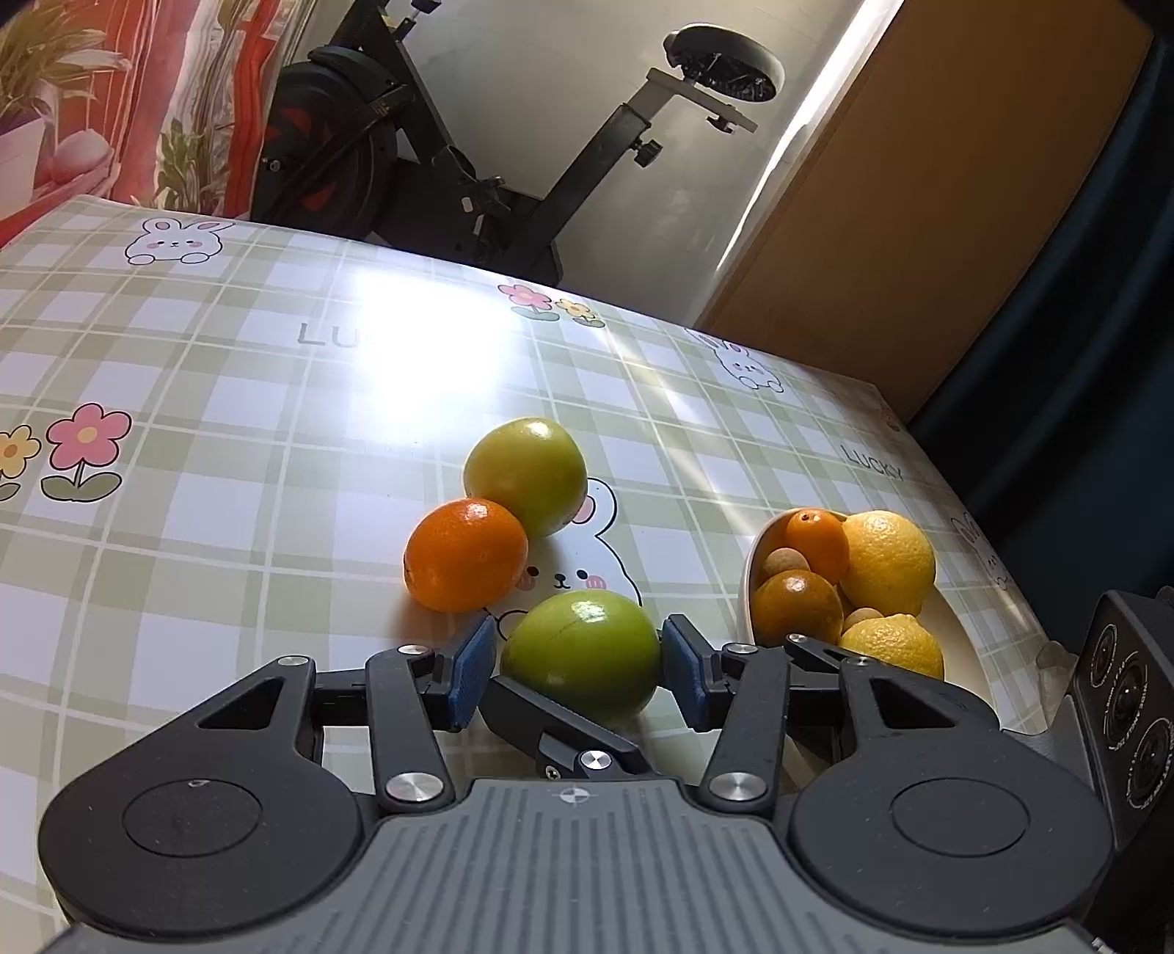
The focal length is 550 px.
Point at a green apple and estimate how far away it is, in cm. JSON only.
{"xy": [579, 653], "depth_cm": 13.4}
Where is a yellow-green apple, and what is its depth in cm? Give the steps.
Location: (527, 475)
Edge pixels: (481, 438), (580, 506)
Size in pixels = √((580 - 481)² + (506 - 438)²) = 120 px
Actual size ≈ 4.4 cm
Distance from the camera = focal length · actual size / size in pixels = 550 · 4.4 / 120 = 20.2 cm
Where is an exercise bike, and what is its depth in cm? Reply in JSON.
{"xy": [439, 183], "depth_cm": 74.4}
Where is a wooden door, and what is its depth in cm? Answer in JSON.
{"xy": [917, 219], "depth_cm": 48.3}
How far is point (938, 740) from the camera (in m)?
0.060
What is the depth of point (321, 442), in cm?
20.9
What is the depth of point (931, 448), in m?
0.621
